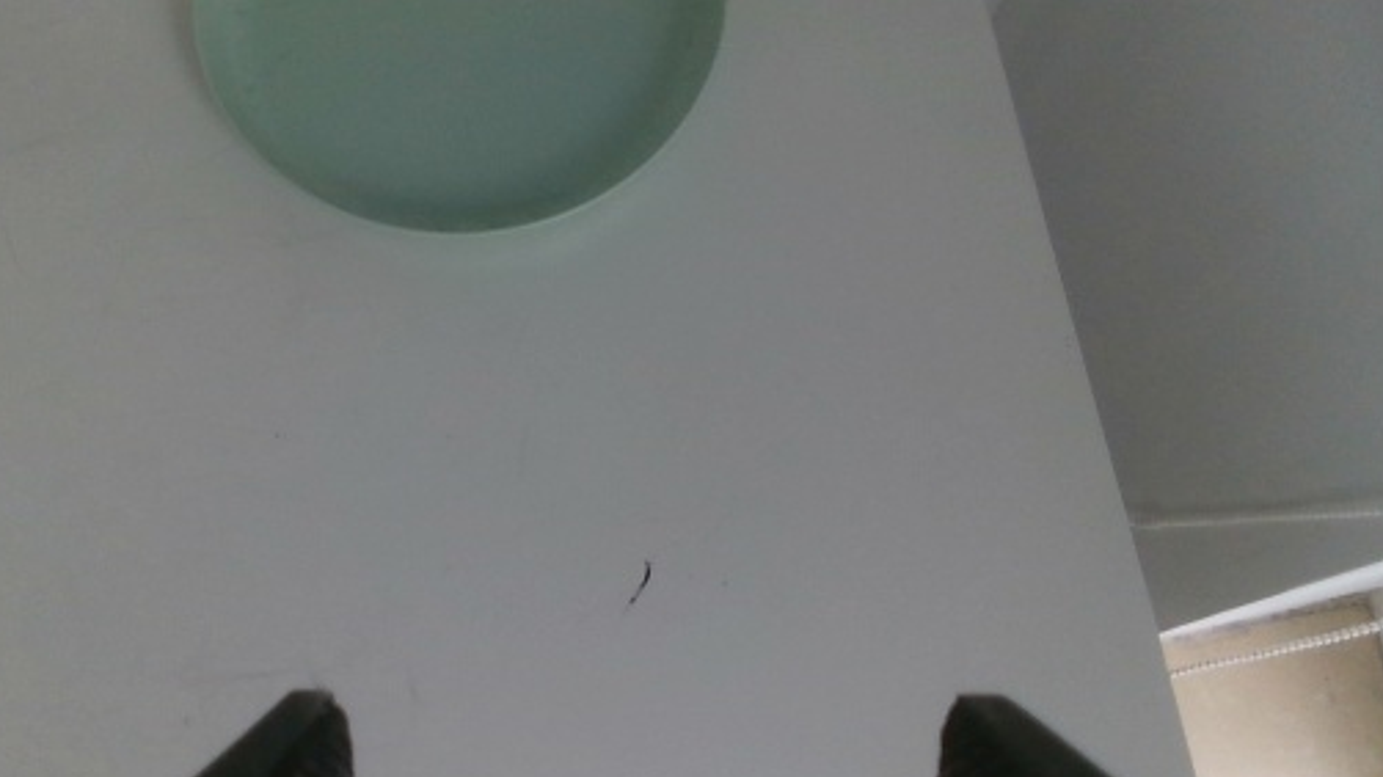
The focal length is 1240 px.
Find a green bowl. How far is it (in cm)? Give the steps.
Location: (455, 67)
Edge pixels: (210, 93), (698, 93)
Size in the image = 698 - 210 = 488 px
Physical size ≈ 17.2 cm
Depth = focal length × physical size / size in the image = 1240 × 17.2 / 488 = 43.7 cm
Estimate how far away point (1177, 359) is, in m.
0.615
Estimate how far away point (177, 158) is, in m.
0.449
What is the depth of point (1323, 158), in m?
0.504
